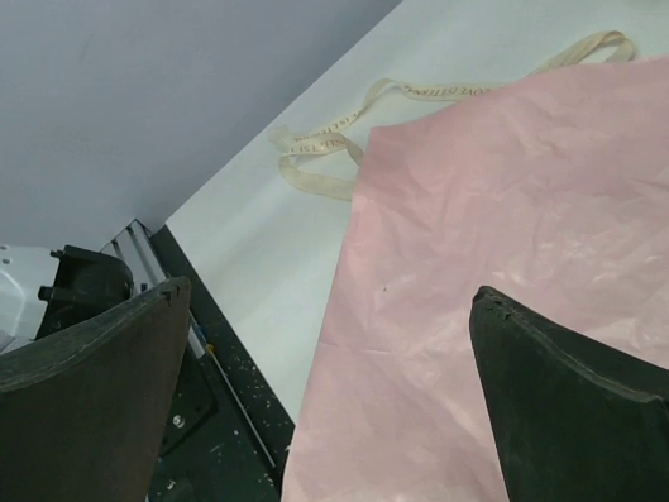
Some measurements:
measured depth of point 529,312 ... 11.8 cm
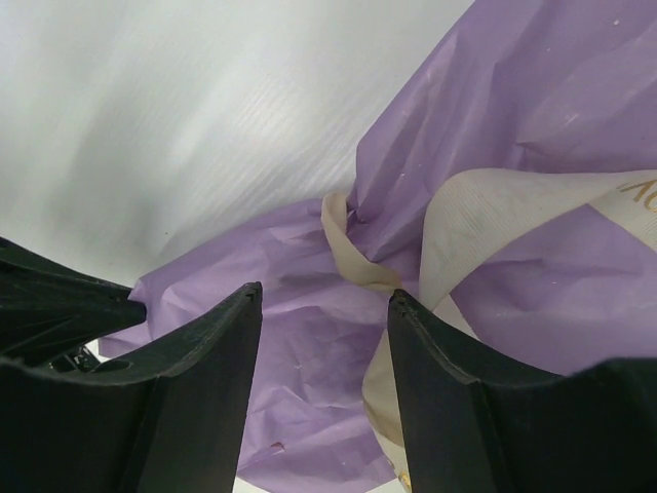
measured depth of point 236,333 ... 10.8 cm
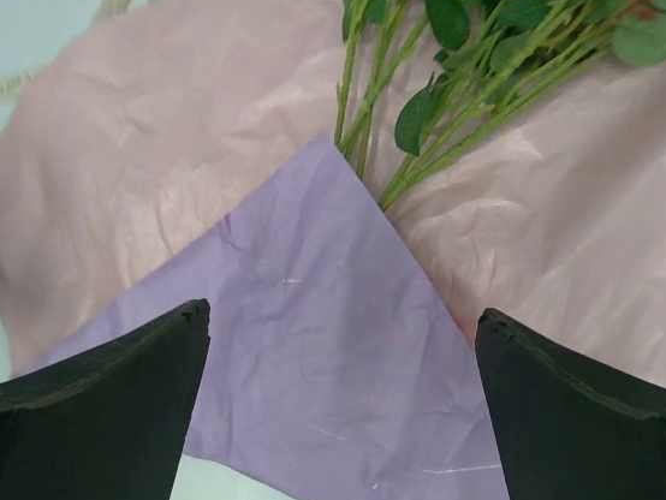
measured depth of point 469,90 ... 28.1 cm
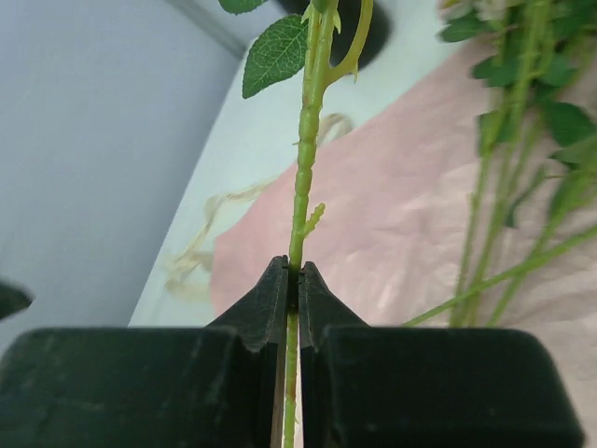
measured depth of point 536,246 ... 24.6 cm
